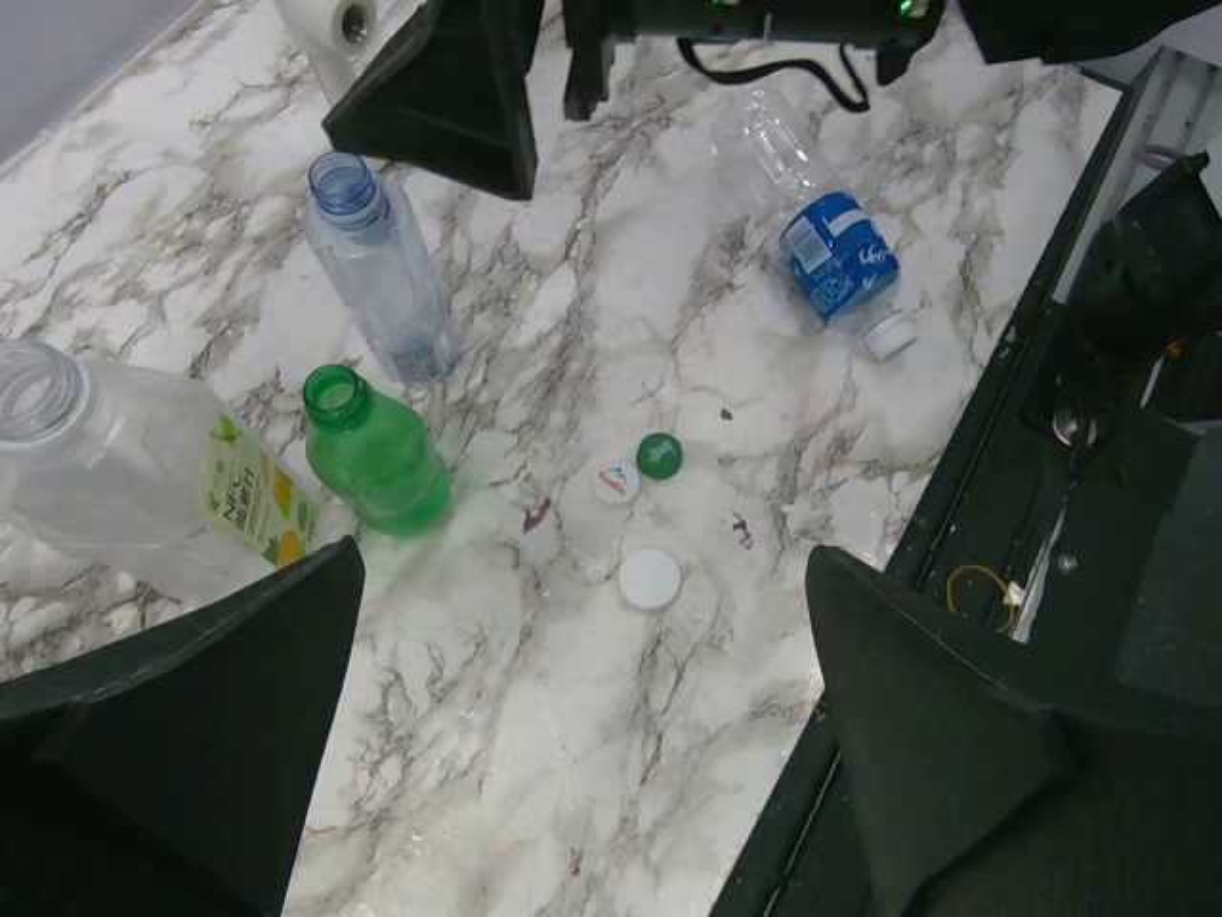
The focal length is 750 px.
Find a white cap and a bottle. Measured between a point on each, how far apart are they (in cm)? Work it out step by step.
White cap: at (652, 577), depth ≈ 46.4 cm
Bottle: at (363, 230), depth ≈ 37.0 cm
Difference across the image ≈ 23.7 cm
Depth difference = 46.4 - 37.0 = 9.4 cm
Total distance = √(difference across the image² + depth difference²) = √(23.7² + 9.4²) = 25.5 cm
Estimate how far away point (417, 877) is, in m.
0.410
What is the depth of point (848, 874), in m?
0.417
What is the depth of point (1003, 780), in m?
0.077
